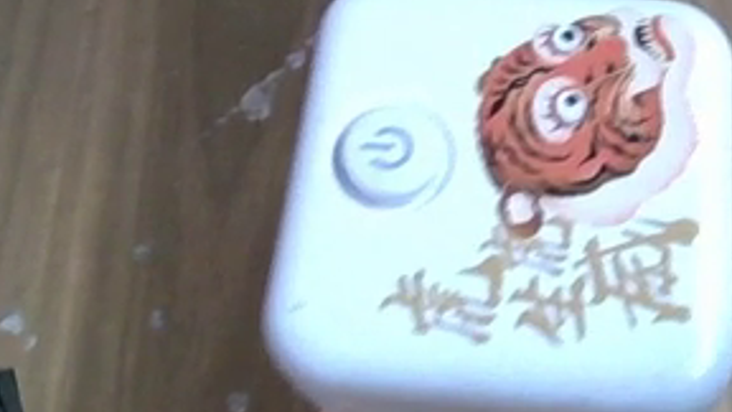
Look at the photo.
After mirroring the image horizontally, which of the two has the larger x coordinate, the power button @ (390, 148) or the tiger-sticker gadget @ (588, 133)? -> the power button
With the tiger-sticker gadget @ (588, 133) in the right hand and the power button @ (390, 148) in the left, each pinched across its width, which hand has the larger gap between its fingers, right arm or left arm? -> right arm
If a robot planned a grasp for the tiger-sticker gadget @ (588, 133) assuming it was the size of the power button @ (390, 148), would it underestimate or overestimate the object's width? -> underestimate
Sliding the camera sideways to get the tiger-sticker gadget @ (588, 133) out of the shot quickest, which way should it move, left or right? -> left
